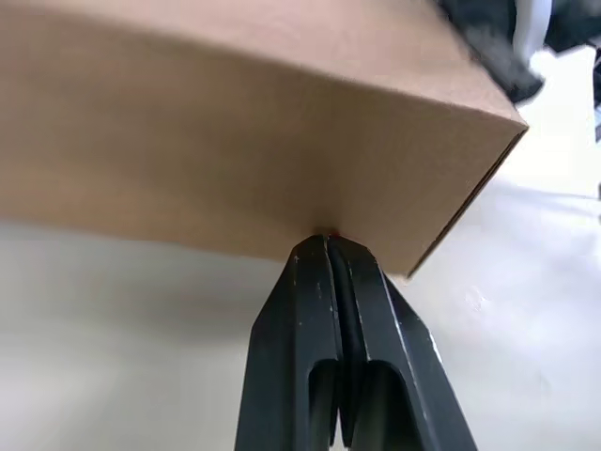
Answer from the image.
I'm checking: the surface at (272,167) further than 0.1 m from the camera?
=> No
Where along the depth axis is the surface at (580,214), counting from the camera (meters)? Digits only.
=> 0.195
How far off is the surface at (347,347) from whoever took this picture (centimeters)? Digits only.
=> 6.1
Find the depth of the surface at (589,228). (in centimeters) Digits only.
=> 18.9
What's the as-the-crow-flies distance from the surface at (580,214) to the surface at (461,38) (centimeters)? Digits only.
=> 14.0
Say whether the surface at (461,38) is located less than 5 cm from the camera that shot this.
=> No
